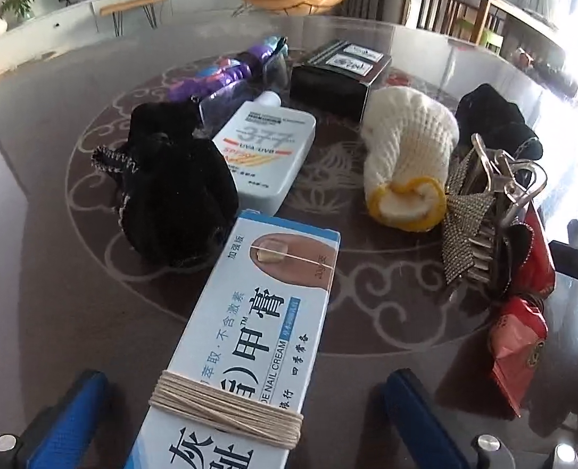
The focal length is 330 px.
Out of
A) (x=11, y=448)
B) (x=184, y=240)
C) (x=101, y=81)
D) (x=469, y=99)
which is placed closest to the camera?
(x=11, y=448)

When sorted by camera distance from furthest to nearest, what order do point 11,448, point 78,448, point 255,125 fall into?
point 255,125 → point 78,448 → point 11,448

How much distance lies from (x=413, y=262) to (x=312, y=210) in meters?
0.065

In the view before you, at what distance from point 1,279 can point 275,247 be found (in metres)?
0.164

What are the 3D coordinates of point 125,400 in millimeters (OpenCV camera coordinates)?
(-67, 68, 112)

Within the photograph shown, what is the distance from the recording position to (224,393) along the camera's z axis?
8.9 centimetres

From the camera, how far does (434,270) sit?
172 millimetres

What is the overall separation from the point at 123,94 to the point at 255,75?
0.434ft

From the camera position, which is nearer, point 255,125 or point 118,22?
point 255,125

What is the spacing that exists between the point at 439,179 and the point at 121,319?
7.18 inches

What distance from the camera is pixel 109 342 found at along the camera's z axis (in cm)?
12.7

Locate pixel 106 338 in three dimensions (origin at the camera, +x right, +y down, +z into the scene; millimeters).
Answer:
(-83, 46, 128)

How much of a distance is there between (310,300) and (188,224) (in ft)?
0.191

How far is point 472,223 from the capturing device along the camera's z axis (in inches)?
6.27

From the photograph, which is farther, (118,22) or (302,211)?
(118,22)

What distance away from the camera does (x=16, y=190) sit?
186 mm

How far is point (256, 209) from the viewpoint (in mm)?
170

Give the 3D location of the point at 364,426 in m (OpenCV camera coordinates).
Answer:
(0.034, 0.078, 0.117)

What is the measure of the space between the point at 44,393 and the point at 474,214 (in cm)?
23.2

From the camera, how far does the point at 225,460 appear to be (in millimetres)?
76

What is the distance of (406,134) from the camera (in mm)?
187

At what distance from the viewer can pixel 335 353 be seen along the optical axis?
0.137m

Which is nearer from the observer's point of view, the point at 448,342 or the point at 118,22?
the point at 448,342
